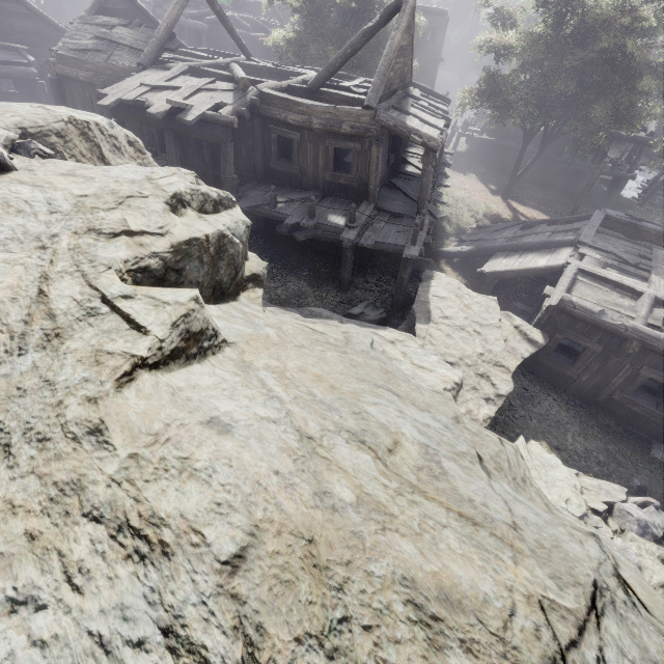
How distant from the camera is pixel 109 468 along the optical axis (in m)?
1.74

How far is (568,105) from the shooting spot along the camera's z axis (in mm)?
17844

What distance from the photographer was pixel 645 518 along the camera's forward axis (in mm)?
7566

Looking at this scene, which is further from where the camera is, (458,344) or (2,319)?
(458,344)

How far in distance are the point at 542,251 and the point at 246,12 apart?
4254 centimetres

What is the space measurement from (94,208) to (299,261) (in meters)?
10.7

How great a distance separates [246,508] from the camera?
5.35 feet

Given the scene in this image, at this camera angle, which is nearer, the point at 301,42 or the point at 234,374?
the point at 234,374

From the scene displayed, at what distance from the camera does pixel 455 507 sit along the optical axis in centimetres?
198

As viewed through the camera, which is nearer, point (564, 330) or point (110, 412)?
point (110, 412)

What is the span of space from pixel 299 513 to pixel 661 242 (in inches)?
803

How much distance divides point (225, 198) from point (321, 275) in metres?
7.78

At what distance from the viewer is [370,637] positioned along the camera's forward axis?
4.47ft

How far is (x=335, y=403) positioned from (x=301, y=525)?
1.13 metres

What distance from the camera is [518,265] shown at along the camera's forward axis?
13016mm

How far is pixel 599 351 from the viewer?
10070 mm

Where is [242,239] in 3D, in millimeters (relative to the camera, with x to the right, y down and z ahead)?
(-1381, -1429, 5109)

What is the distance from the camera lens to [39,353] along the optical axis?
2334 mm

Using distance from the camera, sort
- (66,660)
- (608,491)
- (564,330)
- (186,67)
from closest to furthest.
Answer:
(66,660), (608,491), (564,330), (186,67)

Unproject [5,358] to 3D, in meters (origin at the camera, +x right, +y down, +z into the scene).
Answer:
(-2.25, 0.18, 2.29)

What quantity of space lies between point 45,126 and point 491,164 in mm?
33787

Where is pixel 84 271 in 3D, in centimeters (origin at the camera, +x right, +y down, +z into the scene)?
(-220, -54, 295)

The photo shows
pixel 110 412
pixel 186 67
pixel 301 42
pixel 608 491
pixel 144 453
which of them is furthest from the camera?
pixel 301 42
